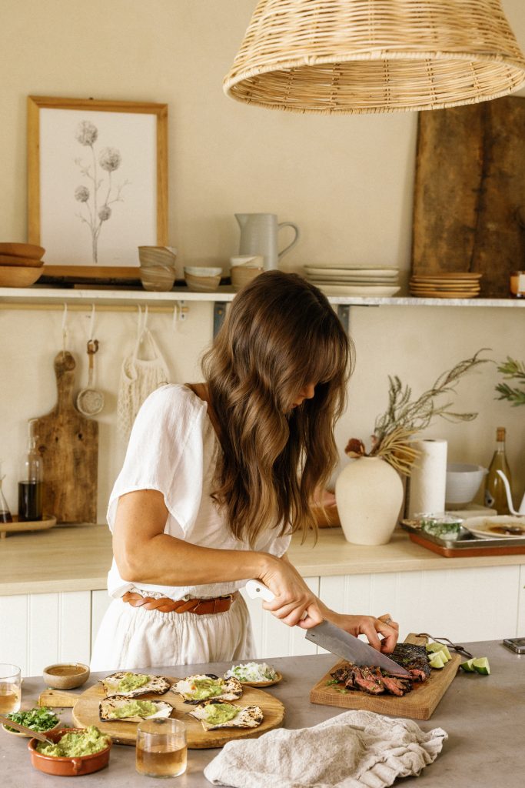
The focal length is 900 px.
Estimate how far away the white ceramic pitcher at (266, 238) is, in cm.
297.1
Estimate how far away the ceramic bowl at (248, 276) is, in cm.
292.0
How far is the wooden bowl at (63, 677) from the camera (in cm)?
158.0
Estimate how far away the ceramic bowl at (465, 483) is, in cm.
327.5
